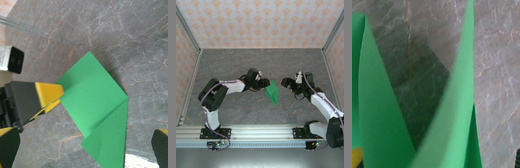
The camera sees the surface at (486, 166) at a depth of 22 cm.
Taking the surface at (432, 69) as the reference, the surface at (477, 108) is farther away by 4 cm.
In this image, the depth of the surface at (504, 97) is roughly 22 cm.
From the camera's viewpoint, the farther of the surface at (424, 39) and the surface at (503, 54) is the surface at (503, 54).
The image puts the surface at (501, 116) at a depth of 22 cm.
